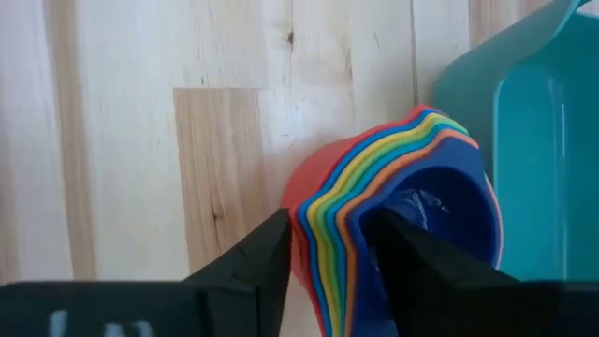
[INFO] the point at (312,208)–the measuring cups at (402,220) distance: 1 inch
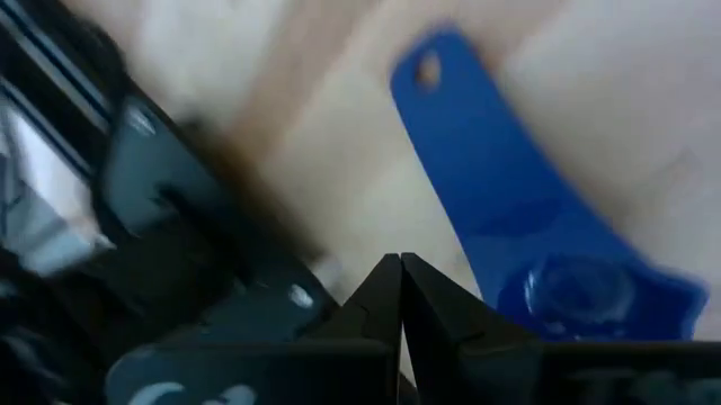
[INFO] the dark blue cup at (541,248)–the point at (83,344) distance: 7 inches
